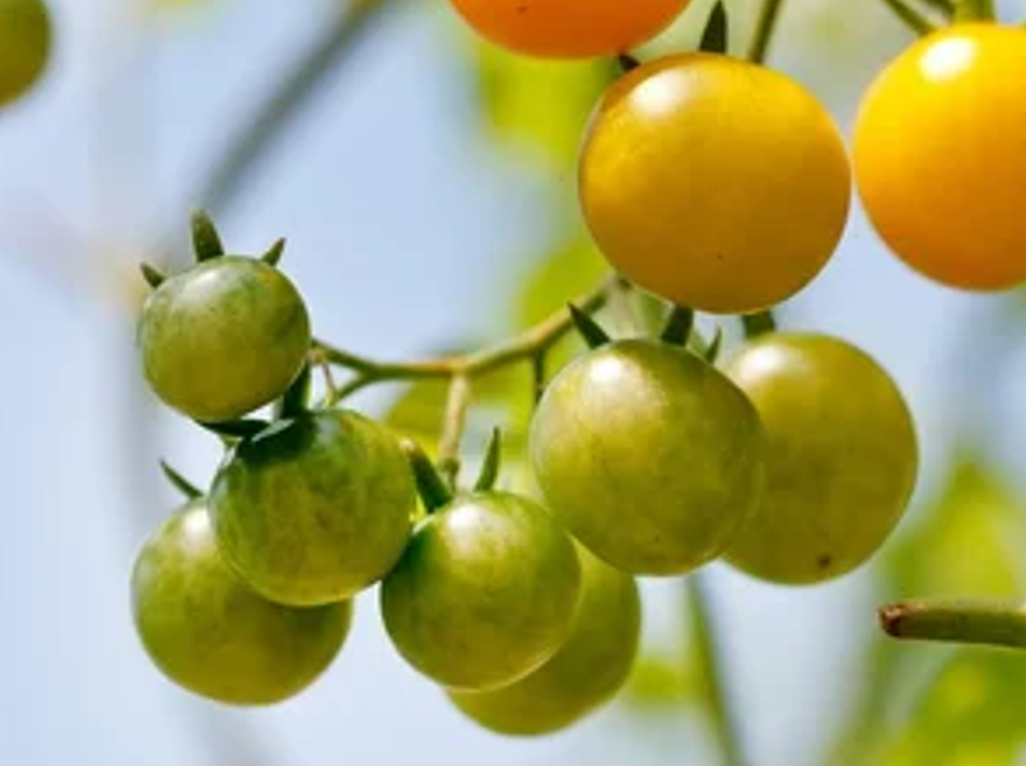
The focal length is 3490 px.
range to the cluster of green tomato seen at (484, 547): 299 millimeters.
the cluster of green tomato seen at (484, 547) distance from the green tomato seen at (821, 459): 37 millimeters.
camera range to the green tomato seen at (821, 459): 320 millimeters.
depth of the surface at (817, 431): 321 millimeters.
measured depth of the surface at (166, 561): 313 millimeters.
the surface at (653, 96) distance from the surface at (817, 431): 39 millimeters.
